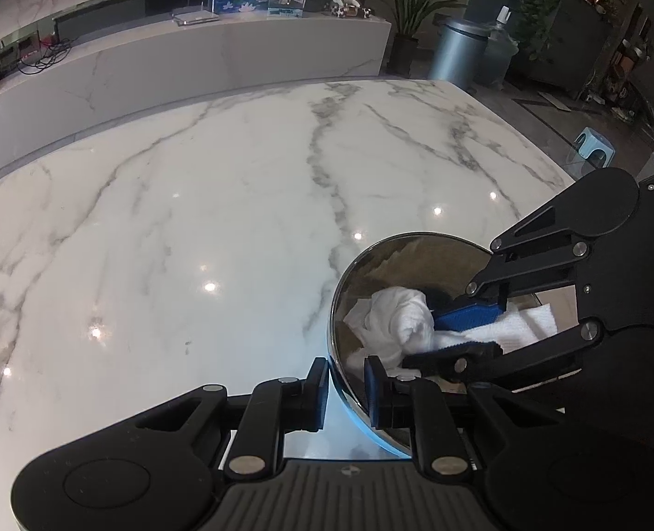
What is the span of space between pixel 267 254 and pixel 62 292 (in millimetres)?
171

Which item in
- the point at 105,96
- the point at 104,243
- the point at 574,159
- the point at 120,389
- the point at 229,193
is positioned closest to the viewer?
the point at 120,389

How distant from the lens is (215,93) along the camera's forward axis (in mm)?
1219

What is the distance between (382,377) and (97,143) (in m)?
0.408

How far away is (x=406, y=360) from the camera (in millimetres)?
173

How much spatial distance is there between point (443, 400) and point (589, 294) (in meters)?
0.074

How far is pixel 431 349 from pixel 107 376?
0.656 feet

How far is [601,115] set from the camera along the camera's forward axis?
2.543 metres

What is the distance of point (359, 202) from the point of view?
309 millimetres

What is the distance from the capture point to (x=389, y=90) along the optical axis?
492 mm

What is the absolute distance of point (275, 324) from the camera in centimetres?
22.5

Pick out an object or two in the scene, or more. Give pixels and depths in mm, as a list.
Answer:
- grey bin [458,52]: 1425 mm
- white marble tabletop [203,206]: 281 mm

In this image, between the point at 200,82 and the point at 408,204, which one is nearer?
the point at 408,204

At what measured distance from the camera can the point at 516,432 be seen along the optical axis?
6.2 centimetres

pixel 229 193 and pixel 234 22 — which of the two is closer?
pixel 229 193

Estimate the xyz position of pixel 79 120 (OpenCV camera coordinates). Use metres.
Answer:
(-0.938, -0.555, 0.963)

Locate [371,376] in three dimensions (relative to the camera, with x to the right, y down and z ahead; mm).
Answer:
(16, 41, 123)

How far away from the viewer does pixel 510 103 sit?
1.737 m
